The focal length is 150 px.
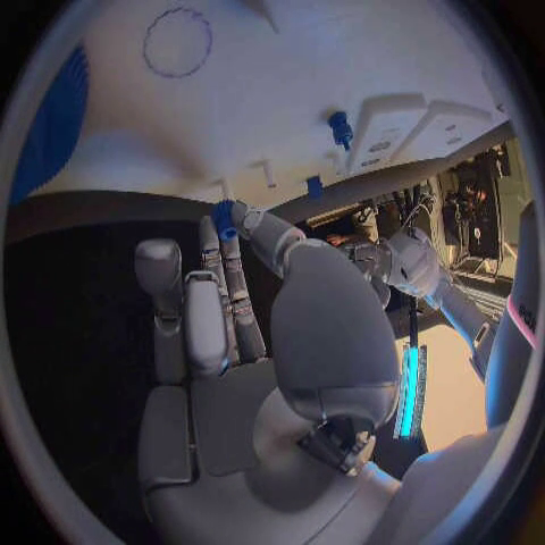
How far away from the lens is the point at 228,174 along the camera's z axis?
0.120 meters

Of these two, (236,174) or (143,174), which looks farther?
(236,174)

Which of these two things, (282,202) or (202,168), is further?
(282,202)

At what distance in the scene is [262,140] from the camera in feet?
0.303

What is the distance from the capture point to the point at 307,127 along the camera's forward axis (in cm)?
9.0

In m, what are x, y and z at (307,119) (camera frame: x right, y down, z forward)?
(0.026, -0.082, 0.082)

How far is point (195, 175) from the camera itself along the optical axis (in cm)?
10.1

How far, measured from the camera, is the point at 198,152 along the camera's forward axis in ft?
0.264

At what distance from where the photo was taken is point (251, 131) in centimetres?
8.1

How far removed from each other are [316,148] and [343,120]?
0.040 meters

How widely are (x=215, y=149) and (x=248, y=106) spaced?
0.034 metres

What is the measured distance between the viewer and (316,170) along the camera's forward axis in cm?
16.7

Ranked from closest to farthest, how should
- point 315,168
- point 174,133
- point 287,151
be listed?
point 174,133 < point 287,151 < point 315,168

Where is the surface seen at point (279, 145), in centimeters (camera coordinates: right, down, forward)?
(0.9, -7.9, 10.4)

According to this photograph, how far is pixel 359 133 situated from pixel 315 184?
9.0cm

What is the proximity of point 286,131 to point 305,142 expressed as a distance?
0.026 m

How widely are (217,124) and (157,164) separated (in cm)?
4.2

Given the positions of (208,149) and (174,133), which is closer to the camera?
(174,133)

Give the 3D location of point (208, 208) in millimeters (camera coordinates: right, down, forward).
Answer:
(-73, -63, 172)

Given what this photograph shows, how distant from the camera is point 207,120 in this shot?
61 millimetres

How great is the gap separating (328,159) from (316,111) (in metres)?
0.079

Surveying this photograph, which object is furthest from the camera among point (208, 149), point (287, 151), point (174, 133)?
point (287, 151)

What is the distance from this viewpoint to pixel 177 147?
0.068 metres
